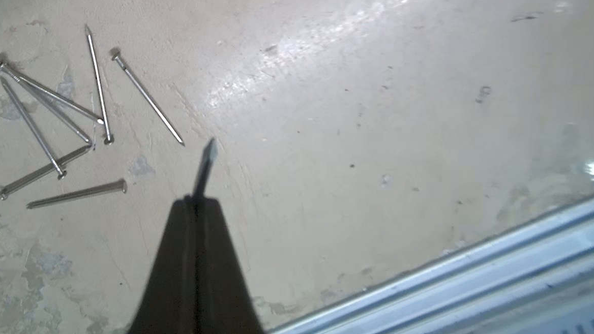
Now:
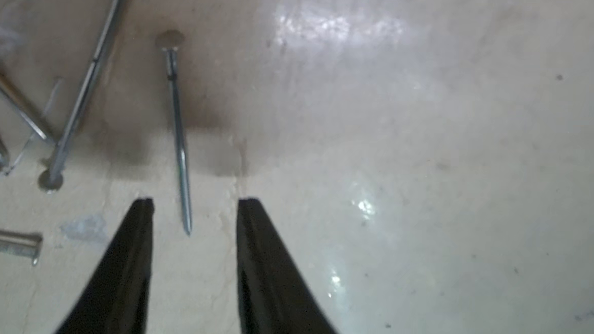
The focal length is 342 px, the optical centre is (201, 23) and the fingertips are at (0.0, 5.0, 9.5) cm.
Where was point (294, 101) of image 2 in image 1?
[179, 55]
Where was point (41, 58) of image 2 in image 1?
[82, 88]
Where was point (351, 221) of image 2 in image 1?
[256, 101]
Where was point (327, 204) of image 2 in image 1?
[236, 97]
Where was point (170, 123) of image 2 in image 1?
[139, 89]
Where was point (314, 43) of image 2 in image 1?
[167, 29]
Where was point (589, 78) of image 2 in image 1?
out of view
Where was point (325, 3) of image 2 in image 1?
[159, 14]
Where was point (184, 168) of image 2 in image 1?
[158, 109]
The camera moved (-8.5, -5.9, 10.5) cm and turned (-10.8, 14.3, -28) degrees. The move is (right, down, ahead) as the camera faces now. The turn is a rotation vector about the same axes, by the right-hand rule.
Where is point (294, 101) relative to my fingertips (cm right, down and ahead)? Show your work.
Same point in image 1: (179, 55)
Lens distortion: small
With the camera's turn undone = (179, 55) rotated by (10.8, -14.3, 28) degrees = (96, -44)
Parallax in x = 96 − 294 = -198 px
Pixels from centre = 96 − 201 = -105 px
Depth = (focal length × move right − pixels from centre × move ahead) / parallax = (342 × (-8.5) − (-105) × 10.5) / (-198) = (-2907 − (-1102.5)) / (-198) = -1804.5 / (-198) = 9.1 cm
Right of the camera = (x − centre x) × depth / focal length = (294 − 201) × 9.1 / 342 = 2.5 cm
Down from the camera = (y − centre y) × depth / focal length = (101 − 23) × 9.1 / 342 = 2.1 cm
Offset = (right, down, depth) − fingertips = (2.5, 2.1, 9.1) − (0.0, 5.0, 9.5) = (2.5, -2.9, -0.4) cm
Would the fingertips close on that exact spot? no
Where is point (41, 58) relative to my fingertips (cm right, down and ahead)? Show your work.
Same point in image 1: (82, 88)
Lens distortion: small
With the camera's turn undone = (82, 88) rotated by (10.8, -14.3, 28) degrees = (-25, -65)
Parallax in y = -65 − 58 = -123 px
Pixels from centre = -65 − 23 = -88 px
Depth = (focal length × move down − pixels from centre × move ahead) / parallax = (342 × (-5.9) − (-88) × 10.5) / (-123) = (-2017.8 − (-924)) / (-123) = -1093.8 / (-123) = 8.9 cm
Right of the camera = (x − centre x) × depth / focal length = (41 − 201) × 8.9 / 342 = -4.2 cm
Down from the camera = (y − centre y) × depth / focal length = (58 − 23) × 8.9 / 342 = 0.9 cm
Offset = (right, down, depth) − fingertips = (-4.2, 0.9, 8.9) − (0.0, 5.0, 9.5) = (-4.2, -4.1, -0.6) cm
Would the fingertips close on that exact spot? no
